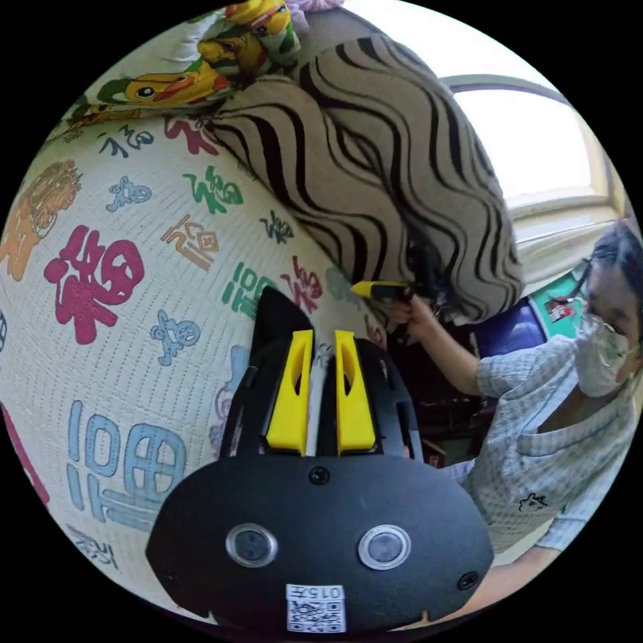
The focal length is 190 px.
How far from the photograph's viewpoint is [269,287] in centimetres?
38.5

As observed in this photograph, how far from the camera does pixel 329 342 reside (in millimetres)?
524

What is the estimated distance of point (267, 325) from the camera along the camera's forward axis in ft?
1.135
